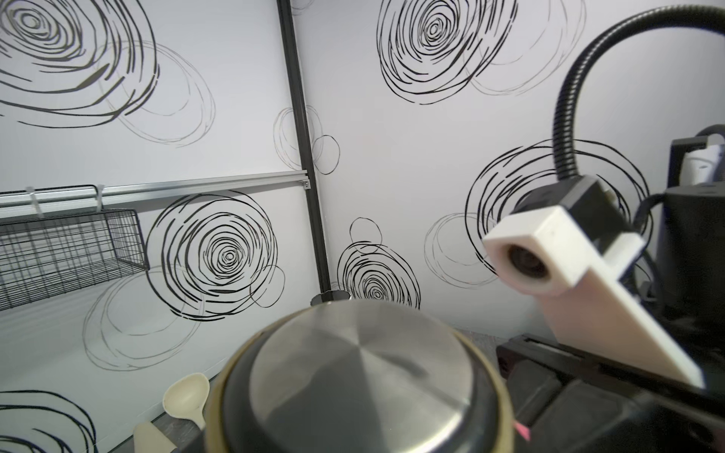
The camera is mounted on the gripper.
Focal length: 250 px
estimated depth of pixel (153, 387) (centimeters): 52.9
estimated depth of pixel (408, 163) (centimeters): 68.3
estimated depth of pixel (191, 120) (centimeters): 58.1
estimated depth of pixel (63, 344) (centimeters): 43.3
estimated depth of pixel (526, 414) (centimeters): 11.1
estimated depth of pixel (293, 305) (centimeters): 83.0
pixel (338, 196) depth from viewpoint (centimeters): 83.5
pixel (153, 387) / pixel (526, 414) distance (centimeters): 69.7
